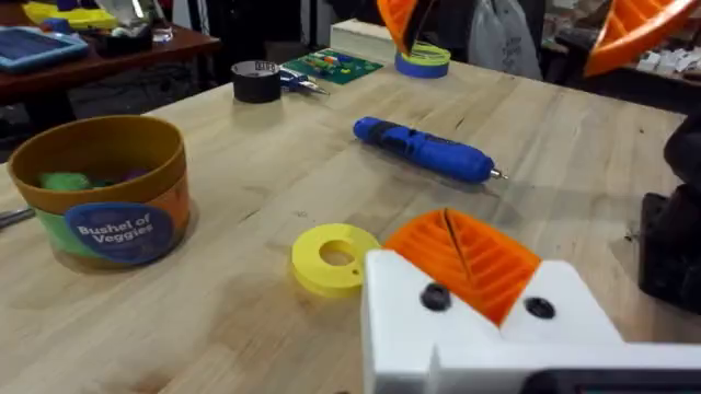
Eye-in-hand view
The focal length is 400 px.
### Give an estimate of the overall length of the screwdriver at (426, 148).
22.1 centimeters.

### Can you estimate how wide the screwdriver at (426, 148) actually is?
4.5 centimeters.

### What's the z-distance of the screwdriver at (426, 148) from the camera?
53.2 centimeters.

